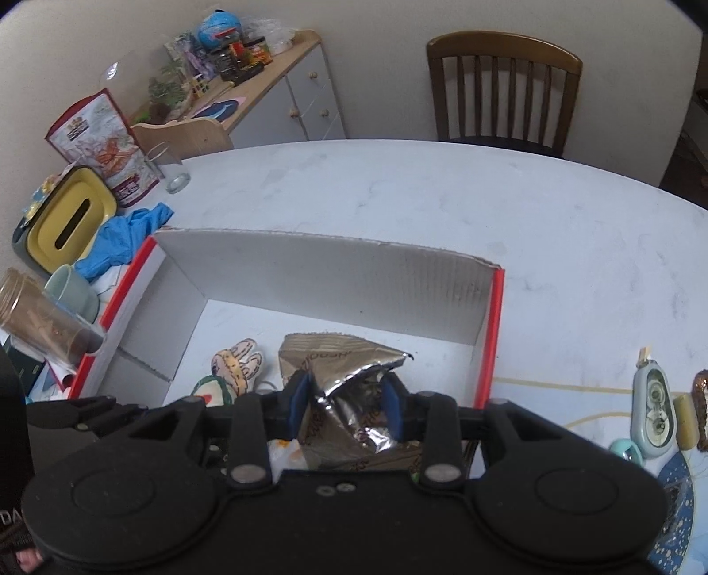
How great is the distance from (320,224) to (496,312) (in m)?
0.25

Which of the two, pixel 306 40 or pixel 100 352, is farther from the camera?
pixel 306 40

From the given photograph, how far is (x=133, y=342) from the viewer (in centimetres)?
24.4

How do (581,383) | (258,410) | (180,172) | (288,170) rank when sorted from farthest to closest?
(180,172)
(288,170)
(581,383)
(258,410)

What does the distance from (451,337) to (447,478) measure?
0.672 ft

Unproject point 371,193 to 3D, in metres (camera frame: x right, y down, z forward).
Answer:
(0.027, -0.127, 0.368)

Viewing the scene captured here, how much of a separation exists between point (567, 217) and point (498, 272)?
226 mm

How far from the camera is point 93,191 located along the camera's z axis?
415 mm

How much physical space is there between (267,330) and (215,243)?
0.10 m

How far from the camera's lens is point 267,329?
302 mm

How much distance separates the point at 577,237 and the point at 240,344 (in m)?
0.35

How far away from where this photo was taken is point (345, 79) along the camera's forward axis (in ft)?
2.96

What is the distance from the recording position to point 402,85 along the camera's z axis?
87.9 cm

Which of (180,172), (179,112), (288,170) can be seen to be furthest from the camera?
(179,112)

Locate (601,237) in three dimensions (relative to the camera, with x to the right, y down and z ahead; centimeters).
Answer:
(27.6, -7.1, 27.5)

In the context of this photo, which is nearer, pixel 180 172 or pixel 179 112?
pixel 180 172

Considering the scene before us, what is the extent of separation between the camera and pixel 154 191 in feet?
1.66

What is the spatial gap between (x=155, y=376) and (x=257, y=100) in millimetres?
572

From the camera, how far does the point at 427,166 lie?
1.231 ft

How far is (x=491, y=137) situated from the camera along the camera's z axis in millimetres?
879

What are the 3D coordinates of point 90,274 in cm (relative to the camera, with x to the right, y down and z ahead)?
(-39.8, -4.3, 39.7)

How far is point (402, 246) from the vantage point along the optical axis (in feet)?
0.59

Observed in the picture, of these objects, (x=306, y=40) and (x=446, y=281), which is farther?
(x=306, y=40)
